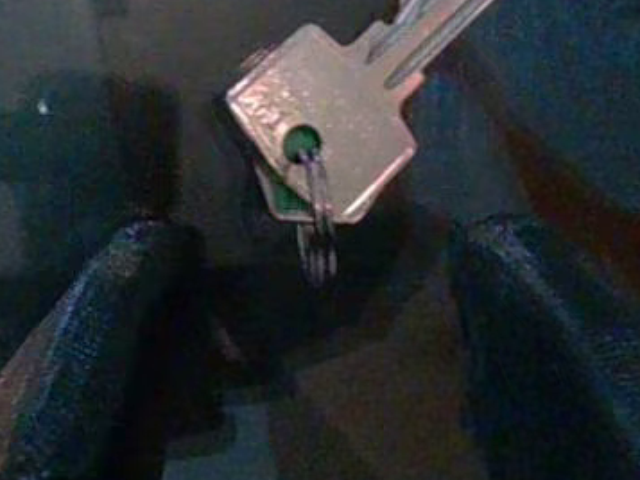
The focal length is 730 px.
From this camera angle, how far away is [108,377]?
0.072 m

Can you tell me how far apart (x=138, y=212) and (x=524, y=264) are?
52mm

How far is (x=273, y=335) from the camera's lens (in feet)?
0.354

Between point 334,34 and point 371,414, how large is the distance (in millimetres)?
61

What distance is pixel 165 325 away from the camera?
0.100 meters

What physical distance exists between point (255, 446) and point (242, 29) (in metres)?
0.062

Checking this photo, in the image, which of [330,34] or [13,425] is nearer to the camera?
[13,425]

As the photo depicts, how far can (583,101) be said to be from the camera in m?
0.124

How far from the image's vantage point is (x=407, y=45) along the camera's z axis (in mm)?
106

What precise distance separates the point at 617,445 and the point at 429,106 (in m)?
0.067

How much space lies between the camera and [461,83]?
0.393ft

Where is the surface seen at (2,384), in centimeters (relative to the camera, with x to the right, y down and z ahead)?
(-3.2, 1.4, 7.2)

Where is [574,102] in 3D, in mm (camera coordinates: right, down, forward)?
(43, -23, 124)

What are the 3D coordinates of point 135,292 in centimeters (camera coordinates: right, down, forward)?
(-2.3, 0.7, 9.1)

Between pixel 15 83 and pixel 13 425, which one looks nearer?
pixel 13 425

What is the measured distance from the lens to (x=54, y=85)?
0.099 meters

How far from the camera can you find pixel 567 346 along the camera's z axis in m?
0.073

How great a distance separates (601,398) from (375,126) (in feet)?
0.165

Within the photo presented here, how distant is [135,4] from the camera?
4.10 inches
